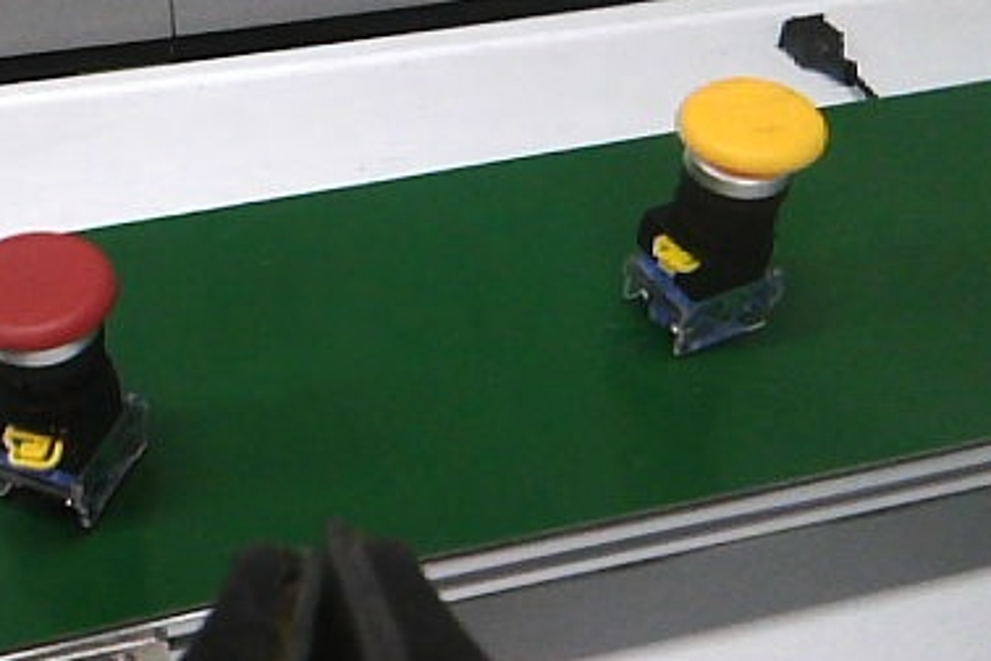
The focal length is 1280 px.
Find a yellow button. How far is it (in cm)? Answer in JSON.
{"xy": [745, 127], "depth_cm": 33.0}
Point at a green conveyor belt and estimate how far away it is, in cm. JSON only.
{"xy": [412, 358], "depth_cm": 38.1}
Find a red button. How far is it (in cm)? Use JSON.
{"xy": [30, 292], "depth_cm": 29.7}
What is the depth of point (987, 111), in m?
0.457
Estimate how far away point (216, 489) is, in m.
0.349
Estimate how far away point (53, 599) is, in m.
0.325
